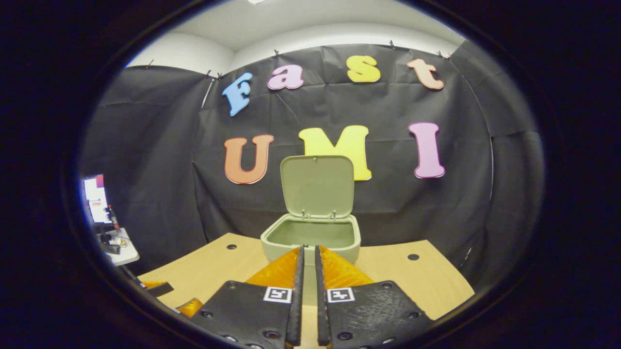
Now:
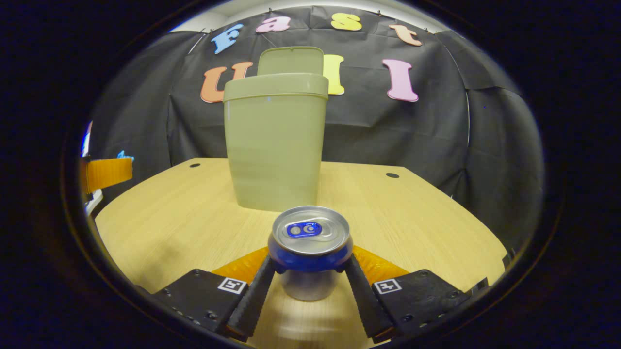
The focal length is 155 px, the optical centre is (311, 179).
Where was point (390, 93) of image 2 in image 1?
[417, 172]
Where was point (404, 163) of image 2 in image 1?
[427, 235]
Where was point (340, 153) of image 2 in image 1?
[368, 239]
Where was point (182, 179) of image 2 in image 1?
[223, 264]
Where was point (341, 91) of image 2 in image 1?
[368, 176]
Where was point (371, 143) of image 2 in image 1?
[397, 226]
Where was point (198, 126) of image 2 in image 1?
[228, 204]
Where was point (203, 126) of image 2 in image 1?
[234, 208]
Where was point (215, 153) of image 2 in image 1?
[248, 232]
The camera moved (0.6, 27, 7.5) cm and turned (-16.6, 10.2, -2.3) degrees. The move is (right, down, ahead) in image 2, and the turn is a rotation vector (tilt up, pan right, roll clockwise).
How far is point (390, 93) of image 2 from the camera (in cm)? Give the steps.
In image 1: (417, 172)
Lens distortion: too large to triangulate
Depth ≈ 57.1 cm
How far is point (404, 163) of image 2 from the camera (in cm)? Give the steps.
In image 1: (427, 235)
Lens distortion: too large to triangulate
Depth ≈ 71.1 cm
